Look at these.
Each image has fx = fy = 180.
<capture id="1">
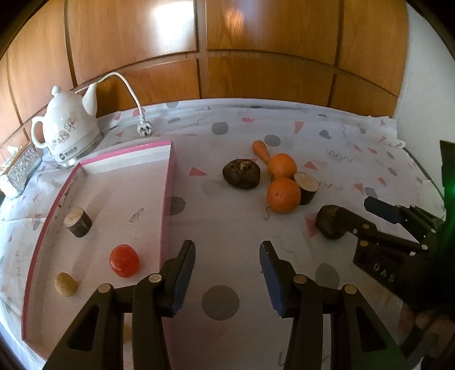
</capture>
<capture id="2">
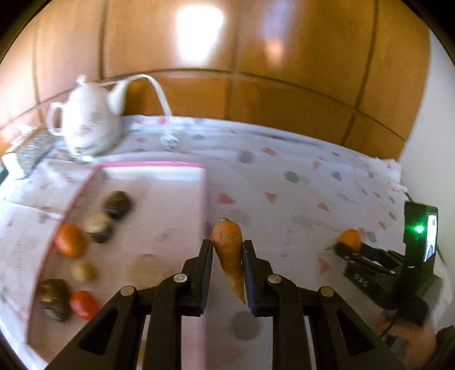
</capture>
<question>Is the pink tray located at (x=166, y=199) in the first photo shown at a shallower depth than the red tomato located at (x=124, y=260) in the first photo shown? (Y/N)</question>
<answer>N</answer>
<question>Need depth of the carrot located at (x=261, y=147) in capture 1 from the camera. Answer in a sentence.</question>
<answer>From the lens, the carrot located at (x=261, y=147) in capture 1 is about 27.5 centimetres away.</answer>
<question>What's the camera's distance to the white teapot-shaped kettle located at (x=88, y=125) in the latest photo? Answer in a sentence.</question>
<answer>The distance from the camera to the white teapot-shaped kettle located at (x=88, y=125) in the latest photo is 25.3 centimetres.</answer>
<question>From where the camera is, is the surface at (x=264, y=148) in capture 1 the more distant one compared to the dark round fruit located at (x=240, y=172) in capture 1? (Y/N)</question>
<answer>Y</answer>
